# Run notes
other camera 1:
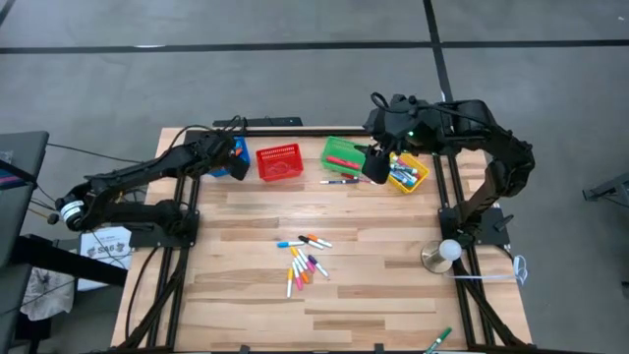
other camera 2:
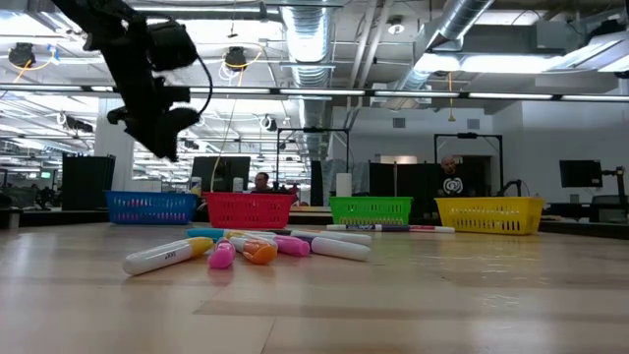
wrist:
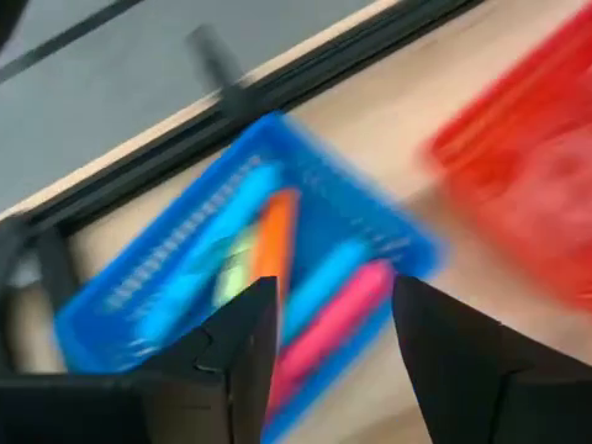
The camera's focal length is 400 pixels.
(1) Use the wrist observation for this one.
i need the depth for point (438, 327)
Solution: around 3.1 inches
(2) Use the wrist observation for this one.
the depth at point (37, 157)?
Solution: around 57.4 inches
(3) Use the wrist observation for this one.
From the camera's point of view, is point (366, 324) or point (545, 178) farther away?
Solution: point (545, 178)
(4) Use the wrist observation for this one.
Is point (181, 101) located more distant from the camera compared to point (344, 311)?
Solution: yes
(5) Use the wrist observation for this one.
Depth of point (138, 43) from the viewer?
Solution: around 60.7 inches
